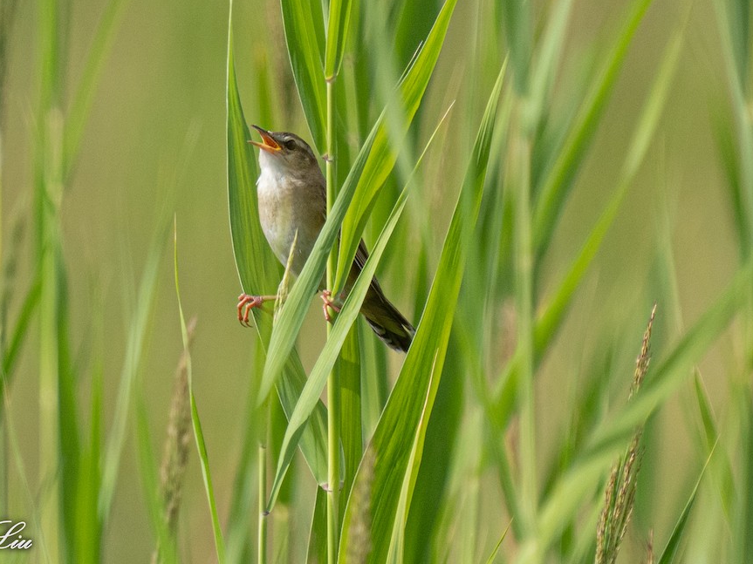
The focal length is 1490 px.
Camera-to-green grass blade at (598, 227) range? 763 mm
Give your best guess for how wide the thin vertical stem at (524, 314) is. 6 mm
what is distance of the curved grass leaf at (335, 343) to the camera 698 mm
